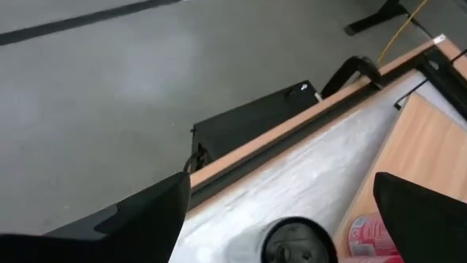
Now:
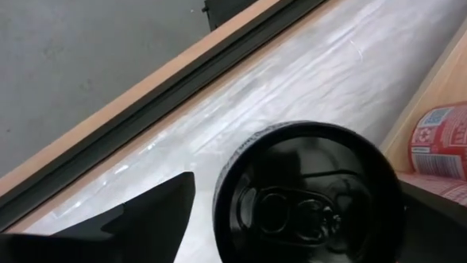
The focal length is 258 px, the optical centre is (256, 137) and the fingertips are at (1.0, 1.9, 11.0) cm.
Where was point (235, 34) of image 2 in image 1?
[233, 165]
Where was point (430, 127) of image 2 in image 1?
[357, 228]
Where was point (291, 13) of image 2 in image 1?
[270, 152]
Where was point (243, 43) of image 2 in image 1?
[237, 171]
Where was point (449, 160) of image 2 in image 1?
[368, 247]
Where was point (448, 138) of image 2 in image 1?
[366, 234]
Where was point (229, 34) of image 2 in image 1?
[230, 164]
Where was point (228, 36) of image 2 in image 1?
[230, 165]
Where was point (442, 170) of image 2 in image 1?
[365, 252]
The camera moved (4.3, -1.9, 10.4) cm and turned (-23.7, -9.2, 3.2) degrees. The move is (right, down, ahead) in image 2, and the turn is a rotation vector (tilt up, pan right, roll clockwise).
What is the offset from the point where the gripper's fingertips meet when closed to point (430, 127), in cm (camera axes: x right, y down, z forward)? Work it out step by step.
Same point in image 1: (357, 228)
Lens distortion: small
Without the rotation = (357, 228) rotated by (23.7, 9.2, -3.2) degrees = (404, 113)
Shift in x = 404 - 430 = -26 px
Pixels from centre = 404 - 256 = 148 px
Depth = (focal length * move right - pixels from centre * move ahead) / shift = (258 * 4.3 - 148 * 10.4) / (-26) = (1109.4 - 1539.2) / (-26) = -429.8 / (-26) = 16.5 cm
Right of the camera = (x - centre x) * depth / focal length = (430 - 256) * 16.5 / 258 = 11.1 cm
Down from the camera = (y - centre y) * depth / focal length = (127 - 137) * 16.5 / 258 = -0.6 cm
From the fingertips = (right, down, depth) - fingertips = (11.1, -0.6, 16.5) - (1.0, 1.9, 11.0) = (10.1, -2.5, 5.5) cm
If I closed now, would that point be between the fingertips? no
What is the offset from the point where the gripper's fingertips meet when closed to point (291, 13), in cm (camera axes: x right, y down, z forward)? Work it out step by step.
Same point in image 1: (270, 152)
Lens distortion: small
Without the rotation = (270, 152) rotated by (23.7, 9.2, -3.2) degrees = (313, 38)
Shift in y = 38 - 13 = 25 px
Pixels from centre = 38 - 137 = -99 px
Depth = (focal length * move down - pixels from centre * move ahead) / shift = (258 * (-1.9) - (-99) * 10.4) / 25 = (-490.2 - (-1029.6)) / 25 = 539.4 / 25 = 21.6 cm
Right of the camera = (x - centre x) * depth / focal length = (291 - 256) * 21.6 / 258 = 2.9 cm
Down from the camera = (y - centre y) * depth / focal length = (13 - 137) * 21.6 / 258 = -10.4 cm
From the fingertips = (right, down, depth) - fingertips = (2.9, -10.4, 21.6) - (1.0, 1.9, 11.0) = (1.9, -12.3, 10.6) cm
If I closed now, would that point be between the fingertips? no
